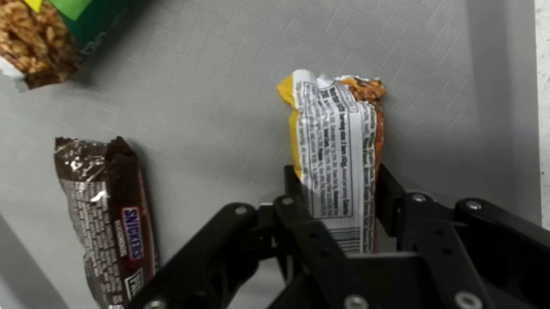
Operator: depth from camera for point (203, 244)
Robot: 10.0 cm.
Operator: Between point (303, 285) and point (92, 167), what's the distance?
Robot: 11.6 cm.
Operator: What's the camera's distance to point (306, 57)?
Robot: 15.3 cm.
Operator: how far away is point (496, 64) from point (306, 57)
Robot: 9.0 cm.
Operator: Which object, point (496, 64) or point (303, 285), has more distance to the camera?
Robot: Point (496, 64).
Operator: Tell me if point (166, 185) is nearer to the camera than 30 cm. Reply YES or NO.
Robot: YES.
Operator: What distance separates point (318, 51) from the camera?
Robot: 15.2 cm.
